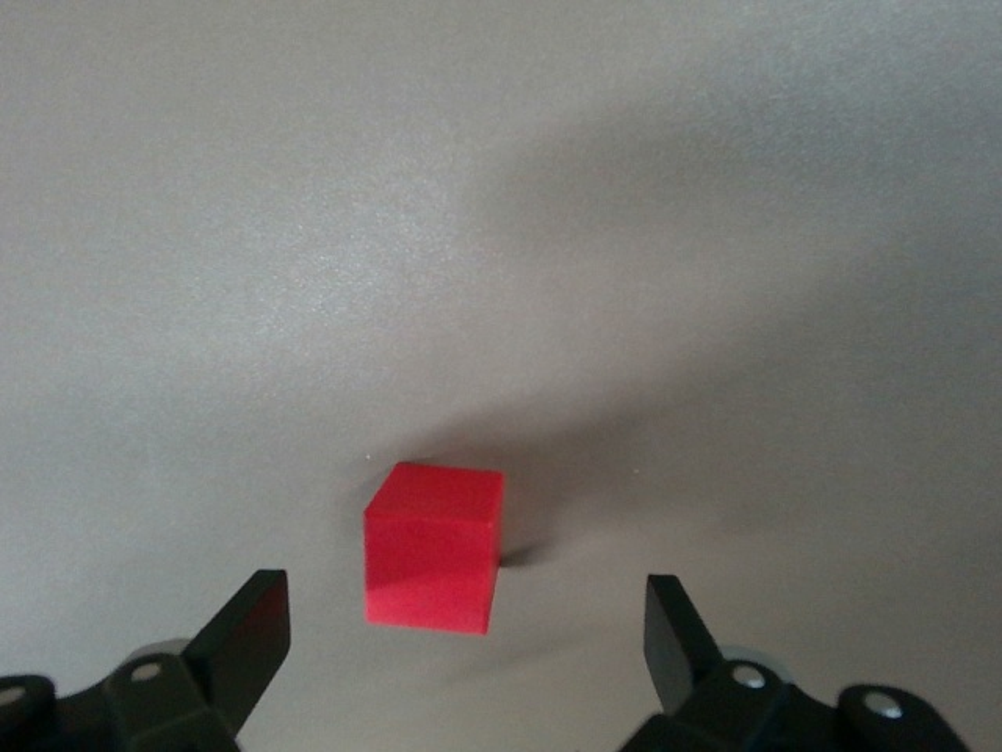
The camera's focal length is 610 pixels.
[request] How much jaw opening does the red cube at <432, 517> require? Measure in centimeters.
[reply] 3.8 cm
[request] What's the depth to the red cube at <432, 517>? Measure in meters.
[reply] 0.170 m
